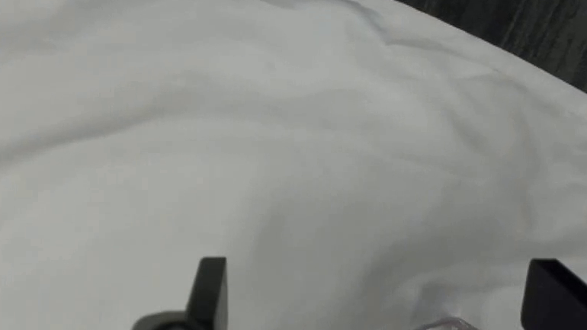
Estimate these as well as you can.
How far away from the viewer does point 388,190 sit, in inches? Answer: I'd say 9.5 inches.
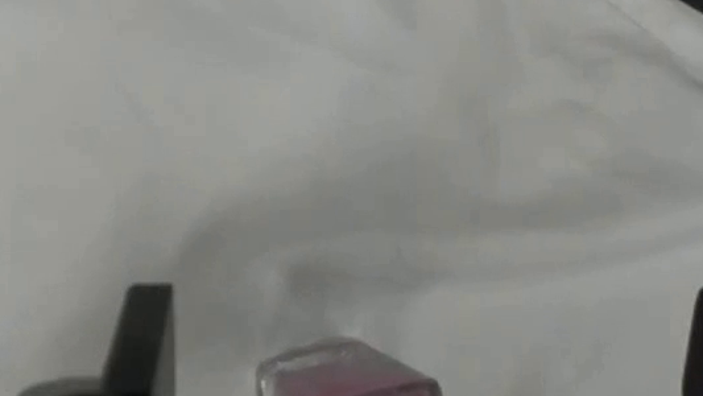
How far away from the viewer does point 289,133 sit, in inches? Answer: I'd say 8.6 inches.
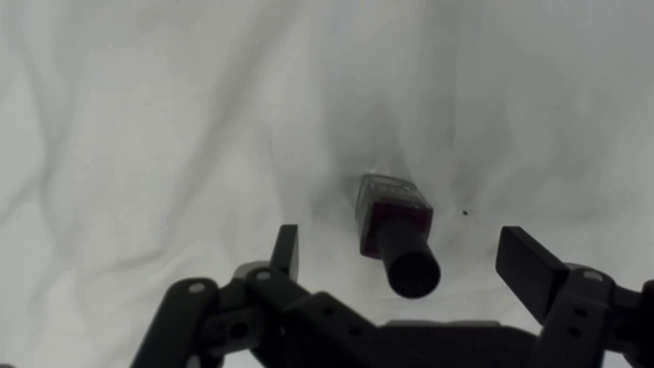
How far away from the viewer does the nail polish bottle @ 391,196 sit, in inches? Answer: I'd say 6.2 inches.
